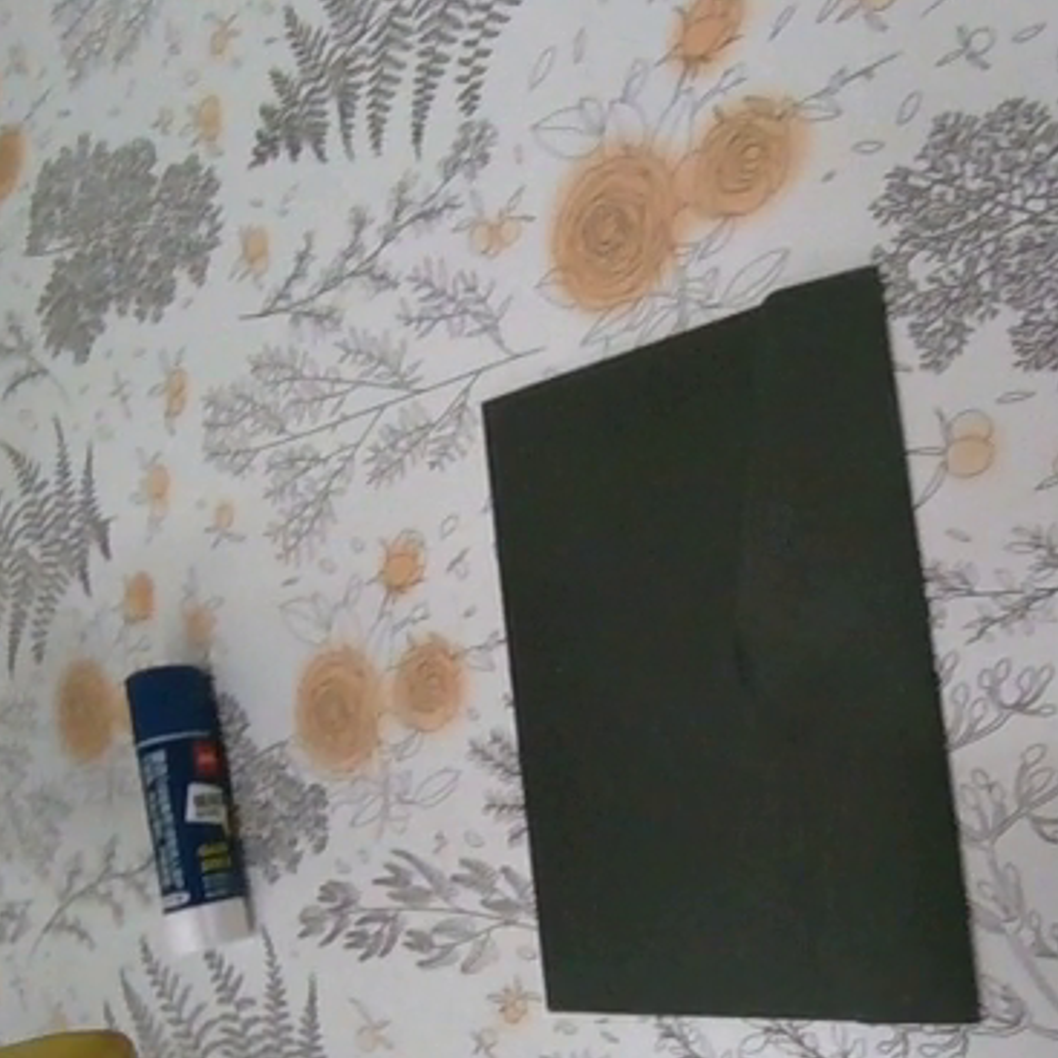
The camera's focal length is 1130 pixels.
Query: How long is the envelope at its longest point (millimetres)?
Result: 174 millimetres
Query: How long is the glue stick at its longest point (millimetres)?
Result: 97 millimetres
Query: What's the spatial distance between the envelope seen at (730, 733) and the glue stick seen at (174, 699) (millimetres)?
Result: 211 millimetres
